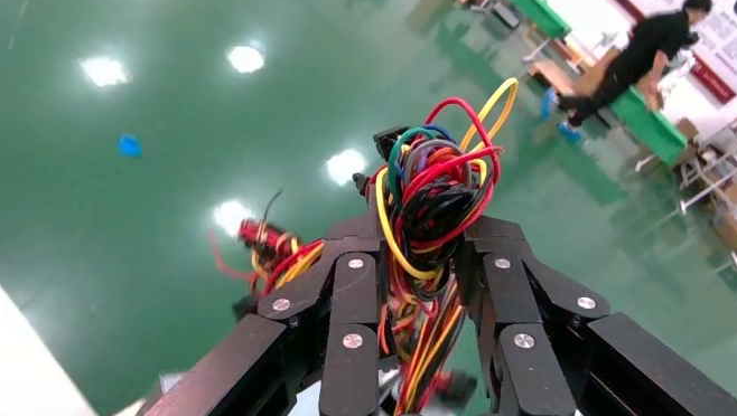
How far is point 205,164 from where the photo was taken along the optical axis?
1743mm

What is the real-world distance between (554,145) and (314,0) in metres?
2.236

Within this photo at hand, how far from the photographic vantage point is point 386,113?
9.084 ft

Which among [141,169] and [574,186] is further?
[574,186]

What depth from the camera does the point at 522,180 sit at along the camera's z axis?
3.155m

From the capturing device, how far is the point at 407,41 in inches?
143.06

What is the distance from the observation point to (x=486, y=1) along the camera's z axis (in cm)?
552.1

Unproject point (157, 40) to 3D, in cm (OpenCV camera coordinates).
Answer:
(-86.5, -68.8, 201.3)

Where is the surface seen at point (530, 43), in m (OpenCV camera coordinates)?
(1.966, -2.009, 5.806)

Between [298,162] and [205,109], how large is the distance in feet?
1.366

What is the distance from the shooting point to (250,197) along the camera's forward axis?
1.769 meters

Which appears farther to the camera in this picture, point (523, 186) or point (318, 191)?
point (523, 186)

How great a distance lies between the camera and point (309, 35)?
280.3 cm

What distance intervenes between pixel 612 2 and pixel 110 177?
580.8 centimetres

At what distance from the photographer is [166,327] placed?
4.295 ft

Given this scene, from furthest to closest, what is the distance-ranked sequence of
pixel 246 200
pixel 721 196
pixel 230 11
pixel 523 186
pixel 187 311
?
1. pixel 721 196
2. pixel 523 186
3. pixel 230 11
4. pixel 246 200
5. pixel 187 311

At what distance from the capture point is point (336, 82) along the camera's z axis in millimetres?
2655

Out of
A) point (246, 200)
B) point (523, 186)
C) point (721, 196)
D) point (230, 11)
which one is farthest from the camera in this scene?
point (721, 196)

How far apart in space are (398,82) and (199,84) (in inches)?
57.34

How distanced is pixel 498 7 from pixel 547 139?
2479 mm

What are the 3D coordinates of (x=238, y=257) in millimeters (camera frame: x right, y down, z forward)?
(-414, 158, 1574)

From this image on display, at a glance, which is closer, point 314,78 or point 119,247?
point 119,247

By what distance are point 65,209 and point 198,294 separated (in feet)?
1.393
